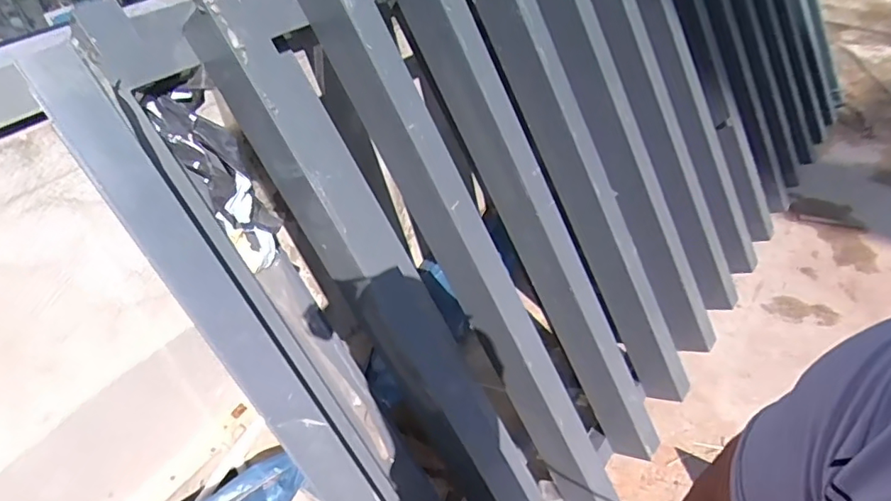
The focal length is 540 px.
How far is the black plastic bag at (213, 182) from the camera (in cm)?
80.2
